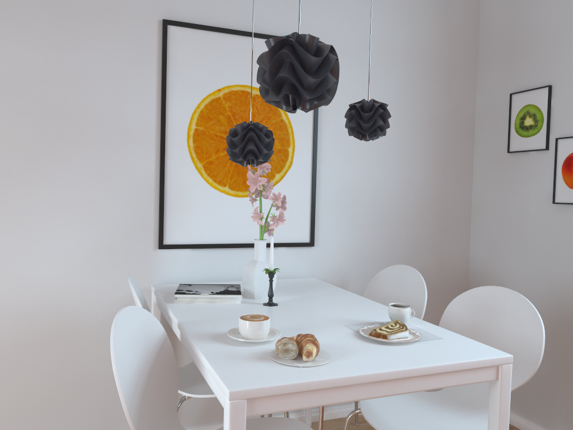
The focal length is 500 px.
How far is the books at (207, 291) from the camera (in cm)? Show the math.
Endpoints: (176, 290), (241, 291)
True size ≈ 26.4 cm
Size in pixels = √((241 - 176)² + (291 - 290)²) = 65 px
Depth = focal length · true size / size in pixels = 500 · 26.4 / 65 = 203.1 cm
